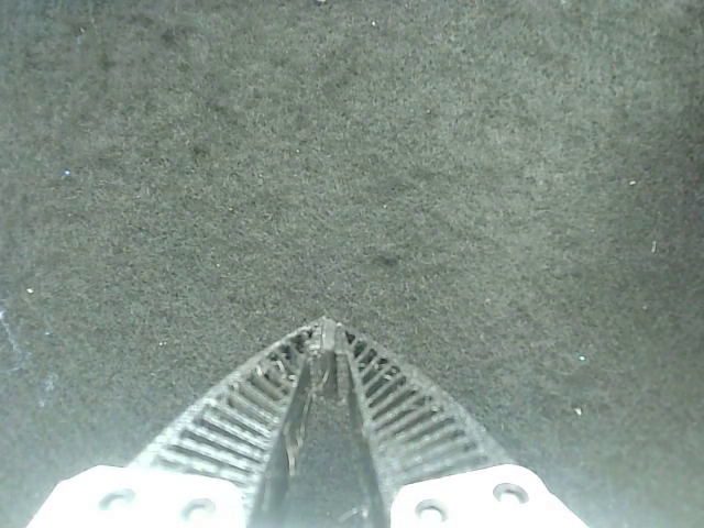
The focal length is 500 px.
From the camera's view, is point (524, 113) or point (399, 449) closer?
point (399, 449)

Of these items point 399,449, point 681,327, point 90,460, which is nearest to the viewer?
point 399,449

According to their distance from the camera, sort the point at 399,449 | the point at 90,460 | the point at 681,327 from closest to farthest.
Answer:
the point at 399,449 < the point at 681,327 < the point at 90,460

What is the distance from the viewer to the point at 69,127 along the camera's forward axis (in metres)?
0.182

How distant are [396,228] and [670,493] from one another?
3.98 inches

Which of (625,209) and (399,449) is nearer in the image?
(399,449)

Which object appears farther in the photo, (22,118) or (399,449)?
(22,118)

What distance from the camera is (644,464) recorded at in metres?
0.131

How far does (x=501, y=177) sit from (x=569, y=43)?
4.5 cm

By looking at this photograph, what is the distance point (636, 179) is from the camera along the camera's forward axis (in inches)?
5.52

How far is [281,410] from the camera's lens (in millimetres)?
98

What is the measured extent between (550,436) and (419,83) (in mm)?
110

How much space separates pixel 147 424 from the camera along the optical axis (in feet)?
0.526

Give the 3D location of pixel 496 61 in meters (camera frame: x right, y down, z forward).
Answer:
(0.045, -0.060, 0.152)

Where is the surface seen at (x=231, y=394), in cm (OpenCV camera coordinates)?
(-2.3, 2.8, 10.1)

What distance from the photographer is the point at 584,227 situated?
141mm

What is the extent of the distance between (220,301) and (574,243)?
0.108 metres

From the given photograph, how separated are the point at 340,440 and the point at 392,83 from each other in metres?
0.111

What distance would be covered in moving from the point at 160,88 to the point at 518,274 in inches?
5.34

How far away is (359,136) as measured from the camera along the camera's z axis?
0.158 meters

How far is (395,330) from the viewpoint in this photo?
0.487ft

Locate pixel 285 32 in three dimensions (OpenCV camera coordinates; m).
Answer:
(-0.021, -0.075, 0.168)

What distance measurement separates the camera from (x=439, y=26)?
0.516ft
